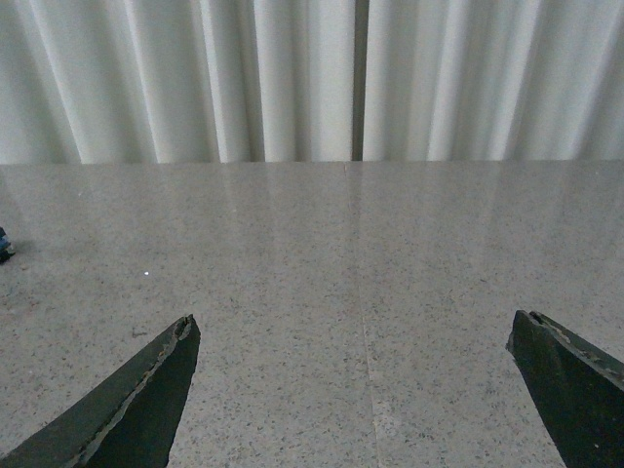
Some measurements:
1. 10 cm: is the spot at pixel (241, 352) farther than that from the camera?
Yes
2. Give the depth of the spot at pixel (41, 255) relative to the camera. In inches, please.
Approximately 17.1 in
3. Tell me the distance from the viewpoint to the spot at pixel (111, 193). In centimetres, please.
Approximately 58.6 cm
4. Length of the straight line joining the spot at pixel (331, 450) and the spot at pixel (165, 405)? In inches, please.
Approximately 7.3 in
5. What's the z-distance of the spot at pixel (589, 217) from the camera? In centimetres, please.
Approximately 50.0 cm
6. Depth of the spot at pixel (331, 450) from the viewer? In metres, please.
Approximately 0.236 m
